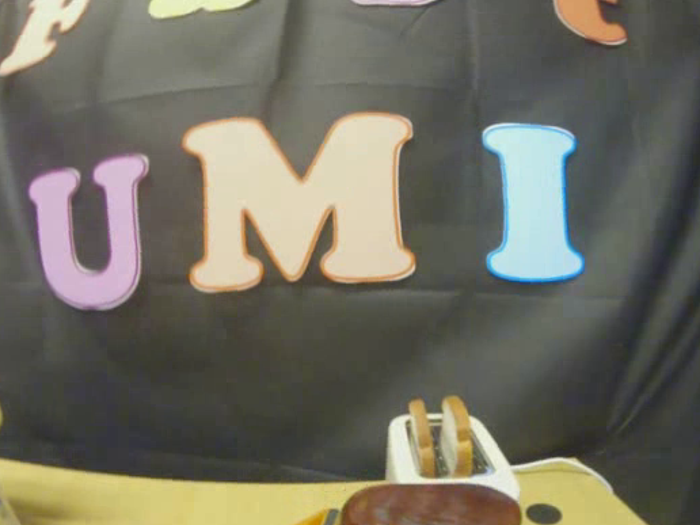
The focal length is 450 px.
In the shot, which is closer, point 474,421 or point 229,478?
point 474,421

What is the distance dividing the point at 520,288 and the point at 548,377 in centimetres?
18.2

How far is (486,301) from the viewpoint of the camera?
0.68 m

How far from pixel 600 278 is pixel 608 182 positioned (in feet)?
0.67

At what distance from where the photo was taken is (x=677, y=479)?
0.64 meters

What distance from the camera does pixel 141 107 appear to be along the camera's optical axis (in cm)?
66.9

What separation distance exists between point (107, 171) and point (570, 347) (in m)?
0.87

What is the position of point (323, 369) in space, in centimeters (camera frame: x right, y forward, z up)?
(-4.4, 69.3, -19.8)

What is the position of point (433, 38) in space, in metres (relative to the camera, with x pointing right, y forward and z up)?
(0.142, 0.692, 0.475)

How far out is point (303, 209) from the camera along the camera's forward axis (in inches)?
26.89

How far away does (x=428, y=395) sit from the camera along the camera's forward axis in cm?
68.3

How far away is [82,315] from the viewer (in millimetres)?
684

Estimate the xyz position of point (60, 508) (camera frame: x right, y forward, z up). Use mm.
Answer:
(-464, 458, -397)

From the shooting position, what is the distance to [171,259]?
0.68 metres

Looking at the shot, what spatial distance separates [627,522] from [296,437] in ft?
1.87

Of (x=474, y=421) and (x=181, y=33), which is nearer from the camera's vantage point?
(x=474, y=421)

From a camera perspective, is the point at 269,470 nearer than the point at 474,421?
No

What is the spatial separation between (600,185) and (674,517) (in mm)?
854

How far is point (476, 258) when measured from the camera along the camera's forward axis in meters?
0.69

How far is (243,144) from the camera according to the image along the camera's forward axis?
0.68 m

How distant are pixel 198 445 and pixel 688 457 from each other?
1029 millimetres
